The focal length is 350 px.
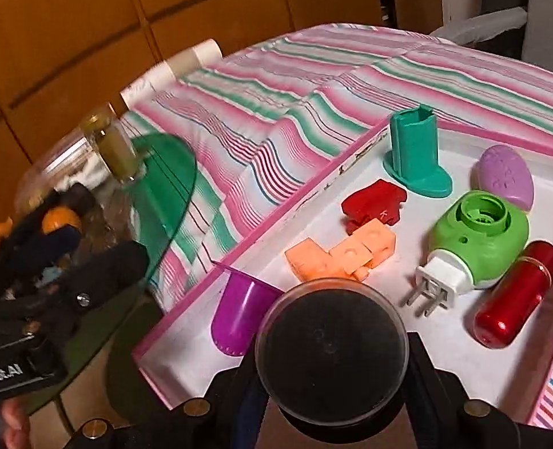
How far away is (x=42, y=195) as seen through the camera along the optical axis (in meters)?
0.421

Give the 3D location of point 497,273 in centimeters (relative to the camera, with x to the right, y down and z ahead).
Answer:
(11.7, 2.6, 15.9)

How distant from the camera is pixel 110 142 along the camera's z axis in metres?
0.380

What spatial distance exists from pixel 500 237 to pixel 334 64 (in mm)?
453

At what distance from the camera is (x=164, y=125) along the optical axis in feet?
1.737

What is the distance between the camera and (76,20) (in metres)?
0.596

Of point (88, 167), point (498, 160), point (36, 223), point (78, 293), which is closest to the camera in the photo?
point (78, 293)

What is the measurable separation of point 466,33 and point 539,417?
759 mm

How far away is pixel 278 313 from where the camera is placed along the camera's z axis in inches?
3.98

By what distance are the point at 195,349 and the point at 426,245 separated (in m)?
0.165

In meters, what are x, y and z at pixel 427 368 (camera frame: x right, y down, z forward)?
(0.041, 0.041, 0.086)

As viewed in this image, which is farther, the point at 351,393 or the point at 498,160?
the point at 498,160

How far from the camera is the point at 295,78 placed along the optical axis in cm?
51.5

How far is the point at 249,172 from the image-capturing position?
0.315 m

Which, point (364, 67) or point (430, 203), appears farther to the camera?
point (364, 67)

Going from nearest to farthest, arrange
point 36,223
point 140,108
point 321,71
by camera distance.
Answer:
point 36,223, point 321,71, point 140,108

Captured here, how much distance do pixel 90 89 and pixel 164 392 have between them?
2.516 ft

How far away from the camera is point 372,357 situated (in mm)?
89

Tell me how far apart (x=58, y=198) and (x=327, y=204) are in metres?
0.357

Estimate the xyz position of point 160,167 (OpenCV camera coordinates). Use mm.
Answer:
(-147, -72, 422)

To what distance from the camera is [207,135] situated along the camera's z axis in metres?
0.419

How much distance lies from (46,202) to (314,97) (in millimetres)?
377

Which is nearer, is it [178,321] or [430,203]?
[178,321]
